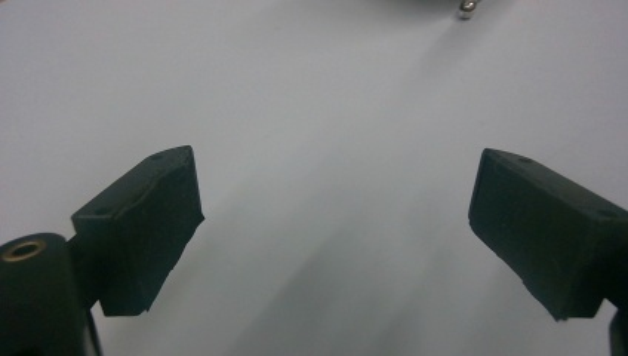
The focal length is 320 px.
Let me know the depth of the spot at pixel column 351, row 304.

5 inches

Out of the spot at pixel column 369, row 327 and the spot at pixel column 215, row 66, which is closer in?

The spot at pixel column 369, row 327

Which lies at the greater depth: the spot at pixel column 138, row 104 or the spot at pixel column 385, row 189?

The spot at pixel column 138, row 104

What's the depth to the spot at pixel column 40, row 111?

8 inches

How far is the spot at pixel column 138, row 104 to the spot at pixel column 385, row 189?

6 inches

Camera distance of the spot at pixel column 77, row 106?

8 inches

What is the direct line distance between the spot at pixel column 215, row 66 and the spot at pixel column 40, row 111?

4 inches

